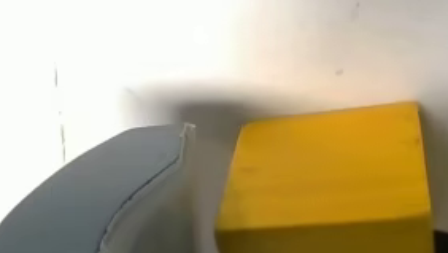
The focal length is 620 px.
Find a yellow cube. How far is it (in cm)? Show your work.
Position in the image: (324, 220)
Edges: (218, 244), (431, 230)
Size in the image = sqrt((431 - 218)^2 + (244 - 230)^2) = 213 px
Physical size ≈ 3.9 cm
Distance from the camera = focal length * physical size / size in the image = 620 * 3.9 / 213 = 11.4 cm
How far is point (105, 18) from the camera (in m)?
0.142
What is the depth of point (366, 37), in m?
0.132
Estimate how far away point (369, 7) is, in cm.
12.8
